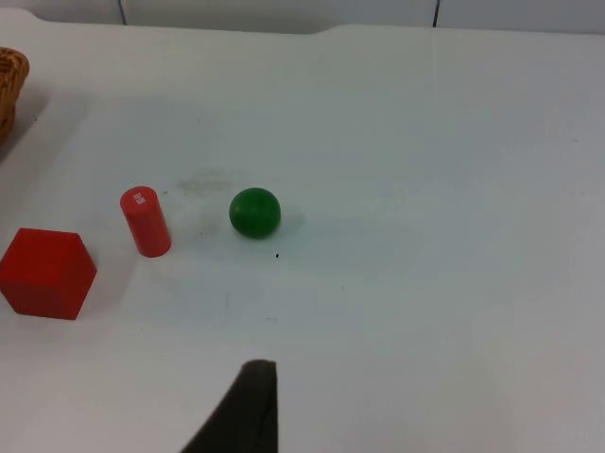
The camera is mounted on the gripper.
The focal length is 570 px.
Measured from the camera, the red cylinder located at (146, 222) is 18 inches away.
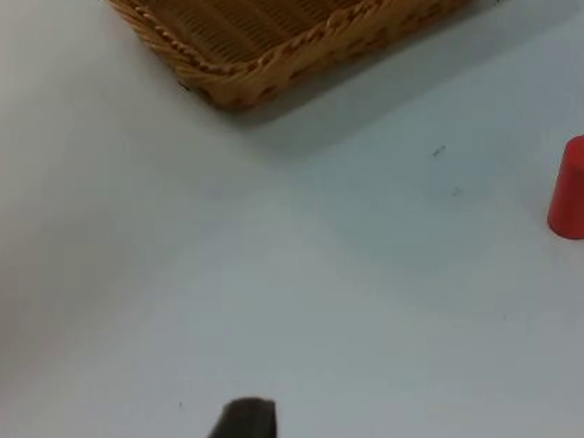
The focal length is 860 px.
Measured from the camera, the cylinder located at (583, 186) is 19 inches away.
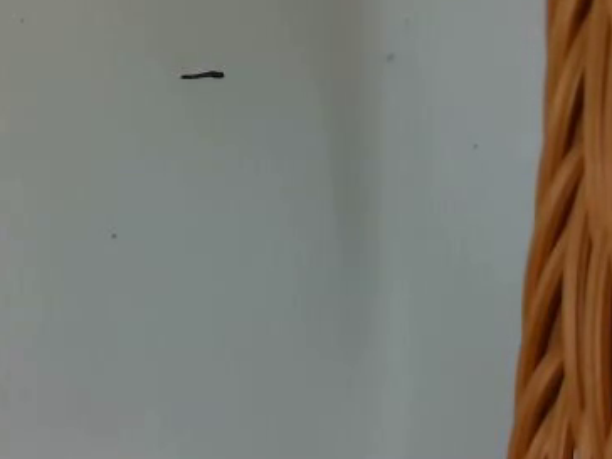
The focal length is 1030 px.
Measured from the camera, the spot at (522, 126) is 15 inches away.
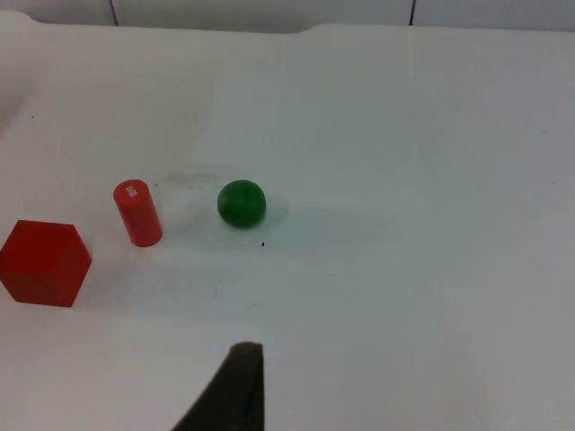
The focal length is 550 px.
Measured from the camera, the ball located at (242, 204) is 19 inches away.
